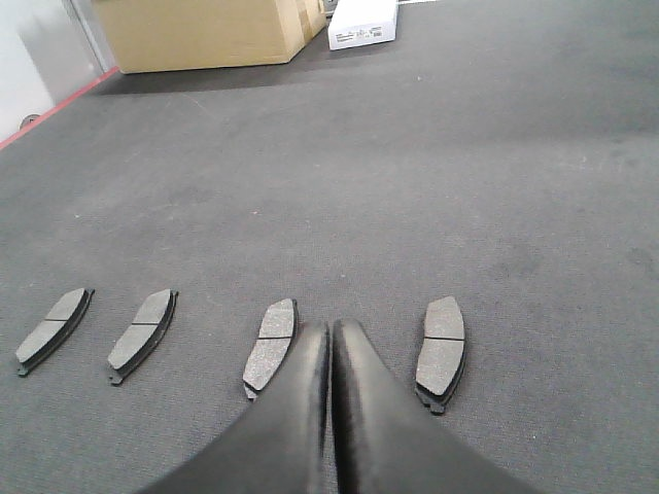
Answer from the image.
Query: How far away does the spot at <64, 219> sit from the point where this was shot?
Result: I'd say 73.6 centimetres.
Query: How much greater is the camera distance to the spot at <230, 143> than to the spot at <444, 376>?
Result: Looks like 44.6 centimetres.
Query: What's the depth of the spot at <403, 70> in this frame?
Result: It's roughly 93.9 centimetres from the lens.
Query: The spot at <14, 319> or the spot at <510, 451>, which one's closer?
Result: I'd say the spot at <510, 451>.
